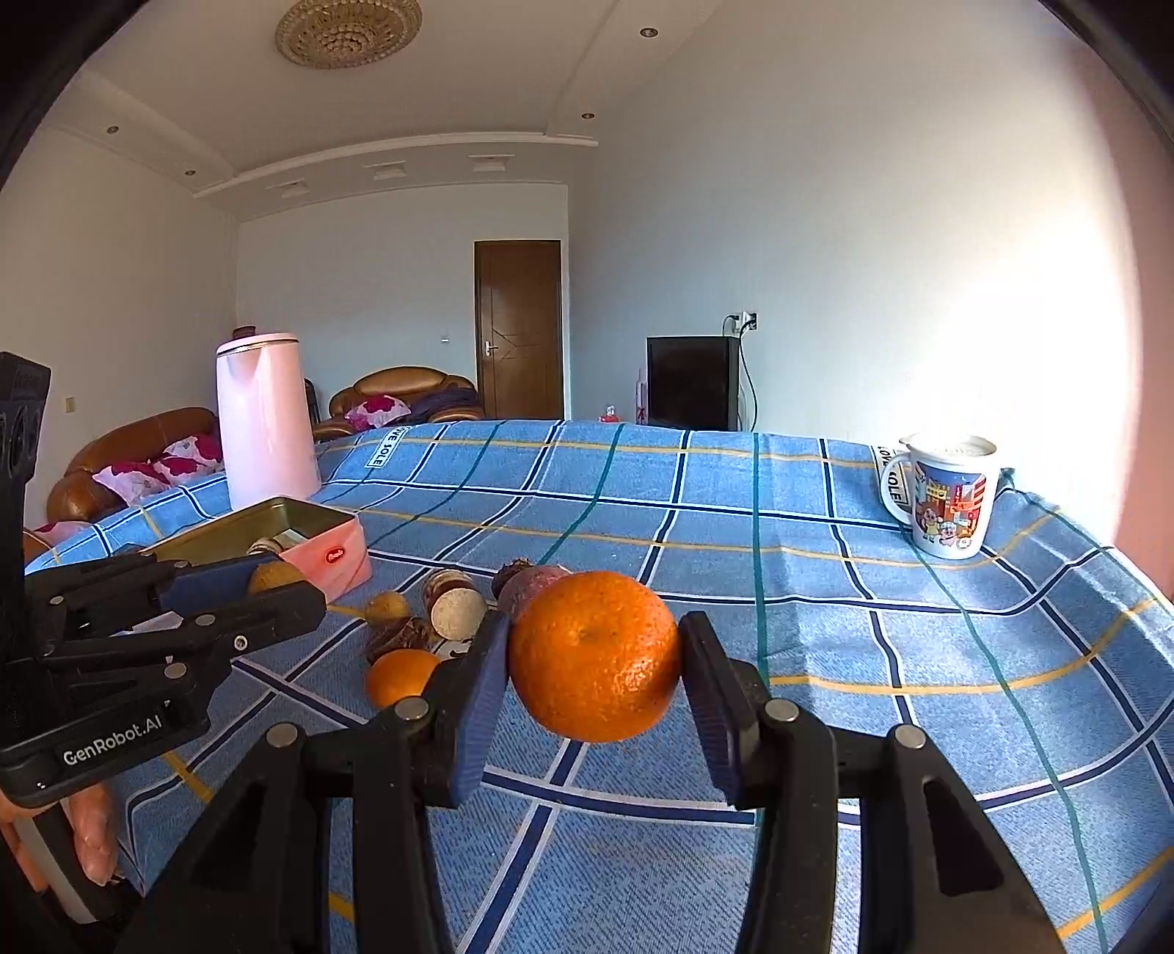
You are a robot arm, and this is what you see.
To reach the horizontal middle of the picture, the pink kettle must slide right.
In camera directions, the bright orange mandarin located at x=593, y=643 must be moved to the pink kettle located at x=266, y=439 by 39.3 centimeters left, 11.2 centimeters up and 33.5 centimeters forward.
